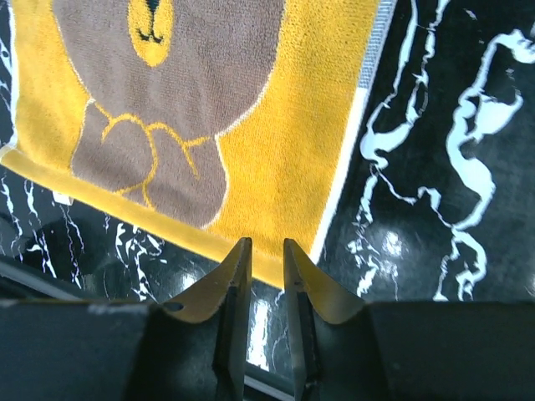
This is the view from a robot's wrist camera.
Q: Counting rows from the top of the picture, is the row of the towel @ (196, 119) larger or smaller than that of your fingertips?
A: The row number is smaller for the towel @ (196, 119).
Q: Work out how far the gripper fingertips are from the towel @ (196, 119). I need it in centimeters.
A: Estimated at 9.3 cm.
